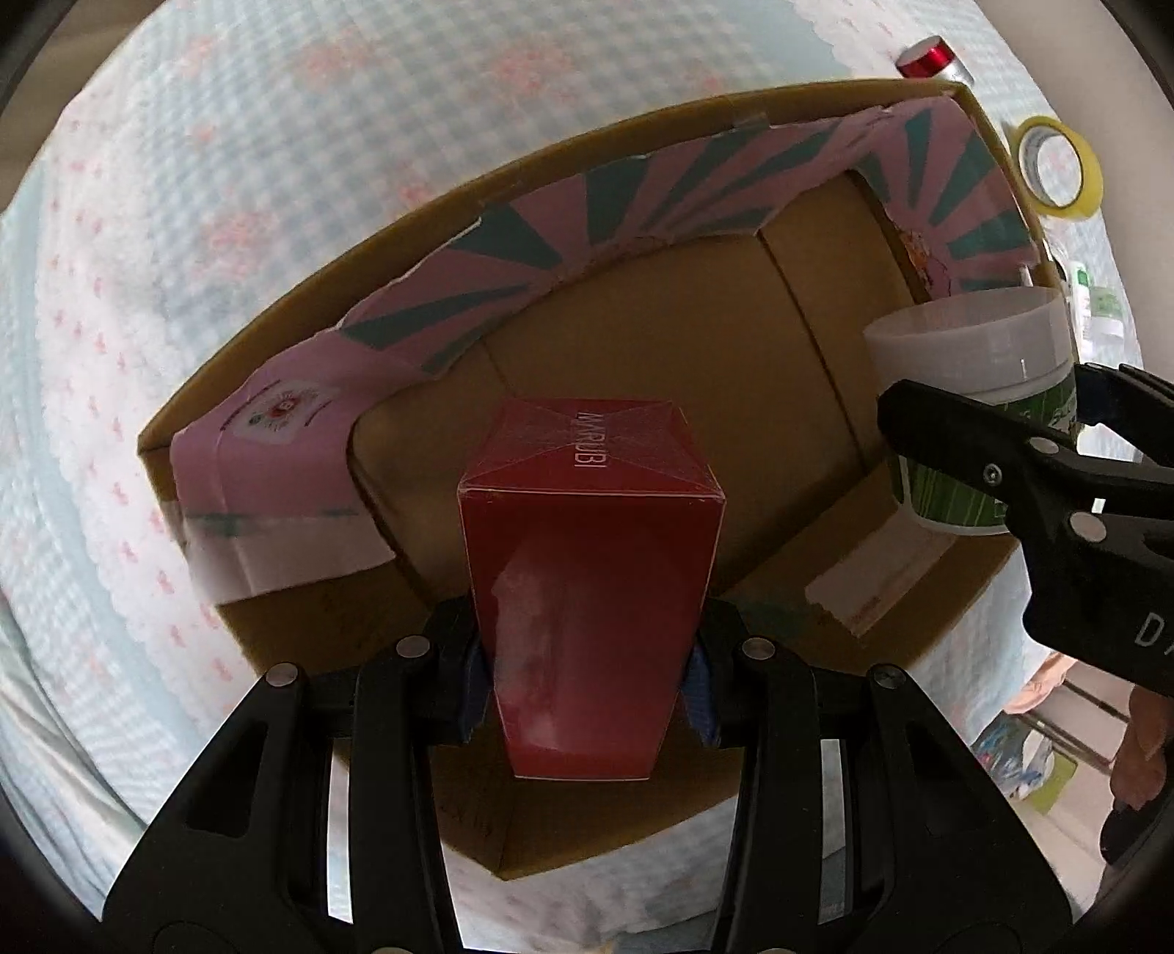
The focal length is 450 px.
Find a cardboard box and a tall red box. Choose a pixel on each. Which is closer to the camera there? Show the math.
Cardboard box: pixel (743, 332), depth: about 18.5 cm
Tall red box: pixel (593, 508), depth: about 6.5 cm
Compare the depths: 6.5 < 18.5
Closer to the camera: tall red box
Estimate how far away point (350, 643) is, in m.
0.12
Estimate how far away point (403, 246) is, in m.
0.08
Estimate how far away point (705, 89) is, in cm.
17.0
